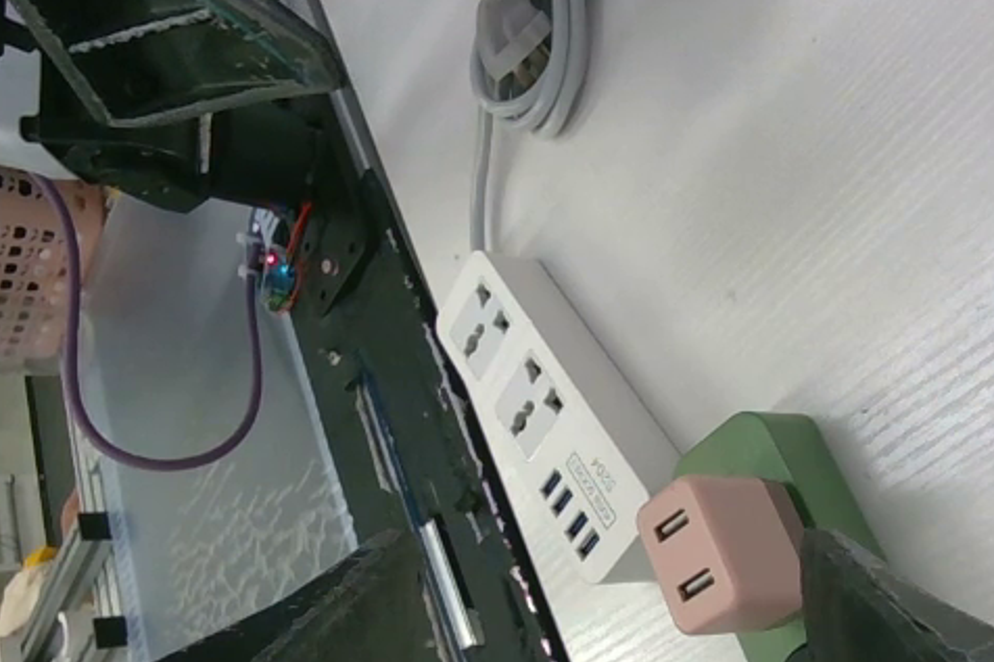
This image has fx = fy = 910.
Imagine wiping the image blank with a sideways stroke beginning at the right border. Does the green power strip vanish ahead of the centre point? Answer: Yes
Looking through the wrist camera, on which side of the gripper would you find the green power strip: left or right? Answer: Right
